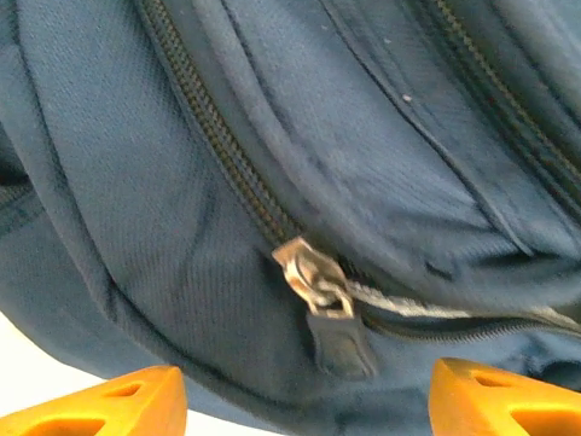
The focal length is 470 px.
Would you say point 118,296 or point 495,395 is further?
point 118,296

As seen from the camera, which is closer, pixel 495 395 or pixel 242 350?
pixel 495 395

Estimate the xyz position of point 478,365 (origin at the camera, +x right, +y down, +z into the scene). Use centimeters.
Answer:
(3.5, 2.7, 8.6)

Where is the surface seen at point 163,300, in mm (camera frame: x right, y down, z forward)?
(-26, 17, 98)

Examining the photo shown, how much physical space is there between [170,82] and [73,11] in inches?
0.90

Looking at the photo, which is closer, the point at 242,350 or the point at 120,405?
the point at 120,405

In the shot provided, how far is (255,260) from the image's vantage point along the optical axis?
99 mm

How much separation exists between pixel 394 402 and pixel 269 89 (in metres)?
0.086

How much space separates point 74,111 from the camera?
0.300 ft

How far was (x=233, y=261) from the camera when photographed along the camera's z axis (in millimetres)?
98

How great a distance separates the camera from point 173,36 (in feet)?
0.284

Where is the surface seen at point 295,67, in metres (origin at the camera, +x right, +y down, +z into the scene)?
(0.001, -0.026, 0.081)

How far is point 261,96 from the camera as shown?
82 millimetres

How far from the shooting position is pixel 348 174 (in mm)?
82

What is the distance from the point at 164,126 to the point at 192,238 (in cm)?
2.3

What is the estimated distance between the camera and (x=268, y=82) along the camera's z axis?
0.267 feet

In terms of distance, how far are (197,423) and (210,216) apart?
4.96 inches

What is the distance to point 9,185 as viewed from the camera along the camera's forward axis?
0.126m

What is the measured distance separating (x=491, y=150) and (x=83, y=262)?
8.1 centimetres

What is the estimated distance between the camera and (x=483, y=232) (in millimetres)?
82

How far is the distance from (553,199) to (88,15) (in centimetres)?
9.2
